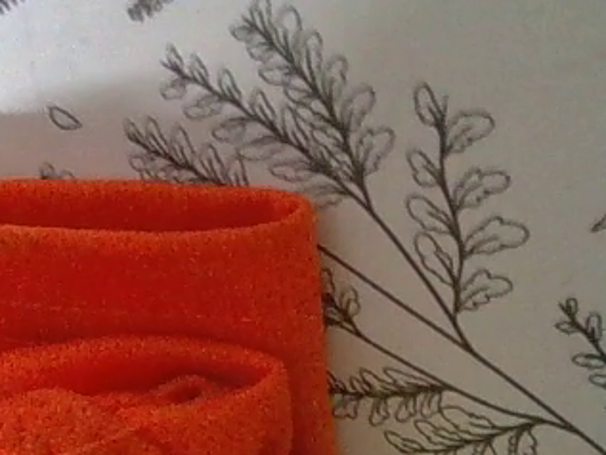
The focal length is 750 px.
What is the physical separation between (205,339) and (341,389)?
1.6 cm

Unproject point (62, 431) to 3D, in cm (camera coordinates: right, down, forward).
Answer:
(-2.6, 2.2, 7.9)

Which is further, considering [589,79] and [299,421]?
[299,421]

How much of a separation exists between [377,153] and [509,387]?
0.027 metres

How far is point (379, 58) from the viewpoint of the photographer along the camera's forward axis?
0.069m

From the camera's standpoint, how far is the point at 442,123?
69 mm

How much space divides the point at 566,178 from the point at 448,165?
1.0 centimetres

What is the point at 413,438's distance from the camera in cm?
8.4

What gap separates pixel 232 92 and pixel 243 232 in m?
0.014

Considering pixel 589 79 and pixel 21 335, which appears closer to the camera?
pixel 589 79

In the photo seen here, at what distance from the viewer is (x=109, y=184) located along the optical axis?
84 millimetres

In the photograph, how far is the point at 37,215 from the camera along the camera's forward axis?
87 millimetres

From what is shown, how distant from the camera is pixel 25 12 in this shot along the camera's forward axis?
8.0 centimetres

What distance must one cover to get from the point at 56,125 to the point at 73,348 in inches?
1.03

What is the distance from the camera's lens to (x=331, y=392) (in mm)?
86

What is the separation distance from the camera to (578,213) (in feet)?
0.223

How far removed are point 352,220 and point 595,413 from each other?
0.030 metres

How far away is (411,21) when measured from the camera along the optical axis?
6.6 centimetres

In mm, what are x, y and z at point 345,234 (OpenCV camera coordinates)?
(4, 1, 77)

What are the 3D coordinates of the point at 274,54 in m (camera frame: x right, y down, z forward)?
(-0.003, -0.017, 0.072)
